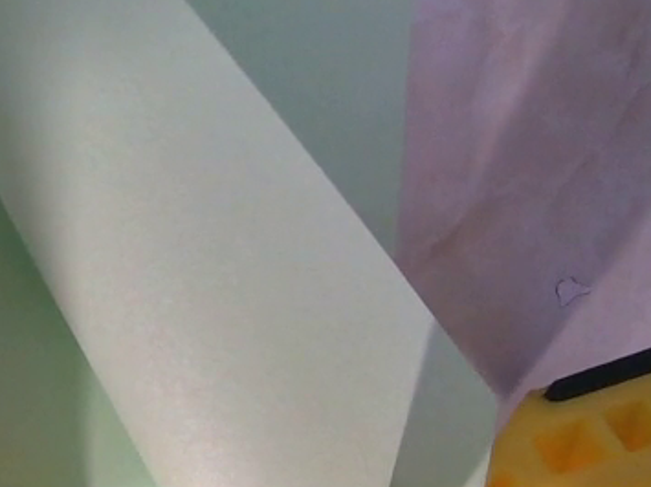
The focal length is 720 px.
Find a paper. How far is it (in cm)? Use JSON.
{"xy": [250, 330], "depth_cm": 7.7}
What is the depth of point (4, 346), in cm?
8.1
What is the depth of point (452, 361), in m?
0.086
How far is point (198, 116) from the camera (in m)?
0.070
